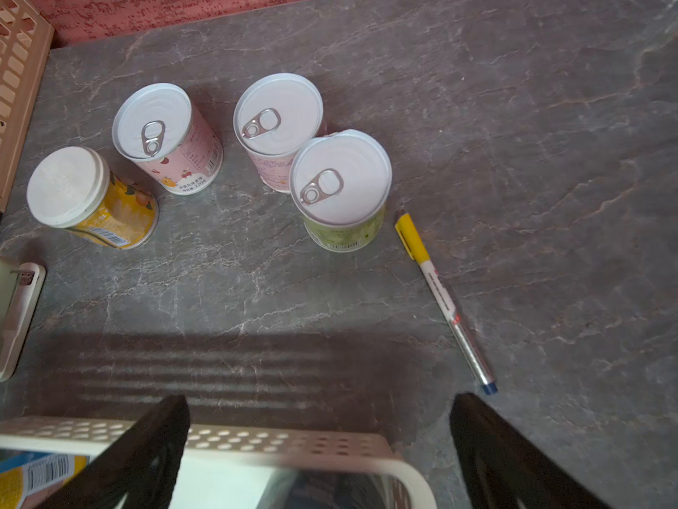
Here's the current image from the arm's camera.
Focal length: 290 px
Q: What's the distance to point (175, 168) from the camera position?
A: Approx. 0.245m
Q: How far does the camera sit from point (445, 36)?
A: Approx. 0.314m
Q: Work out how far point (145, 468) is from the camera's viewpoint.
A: Approx. 0.072m
